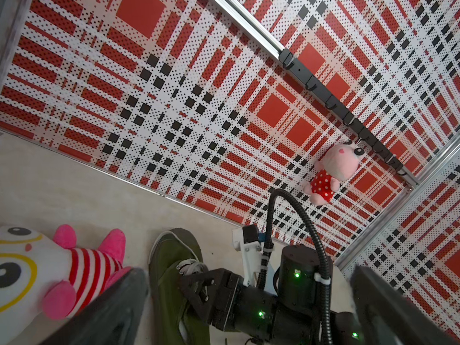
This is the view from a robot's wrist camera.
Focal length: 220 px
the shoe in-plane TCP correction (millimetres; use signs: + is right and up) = -91, -262
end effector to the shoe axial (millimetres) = 105
